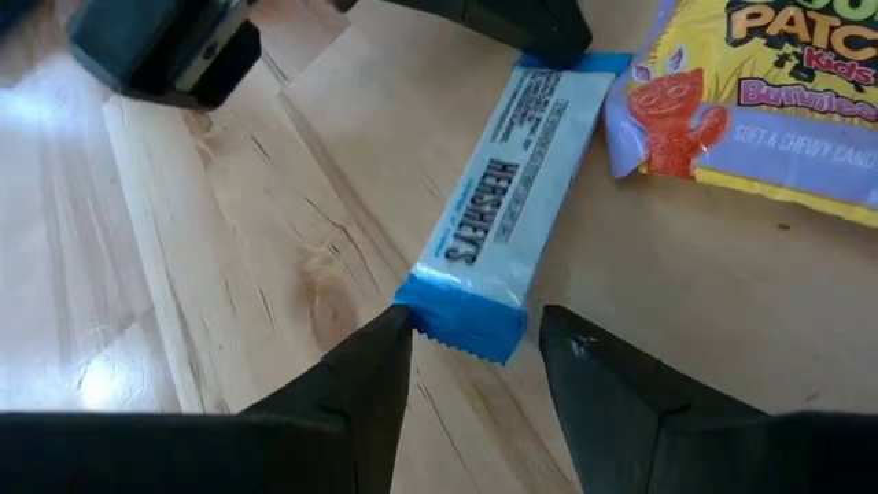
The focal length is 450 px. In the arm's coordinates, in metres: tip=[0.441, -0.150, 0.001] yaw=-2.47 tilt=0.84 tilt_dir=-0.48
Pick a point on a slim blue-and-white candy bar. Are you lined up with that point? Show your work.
Slim blue-and-white candy bar: at (468, 283)
Spot straight below the gripper: (482, 328)
Gap right in the image: about 0.000 m
Gap up in the image: about 0.009 m
Image right, in the arm's axes = (cos(yaw), sin(yaw)) = (cos(-2.47), sin(-2.47)) = (-0.783, -0.622)
Image up, in the arm's axes = (-sin(yaw), cos(yaw)) = (0.622, -0.783)
Move = gap right * image right + gap up * image up = 0.000 * (-0.783, -0.622) + 0.009 * (0.622, -0.783) = (0.006, -0.007) m
Goal = tip + move = (0.441, -0.150) + (0.006, -0.007) = (0.447, -0.157) m
Length of the move = sqrt(0.006^2 + (-0.007)^2) = 0.009 m
Lined up (within 0.02 m)? 0.009 < 0.02, so yes
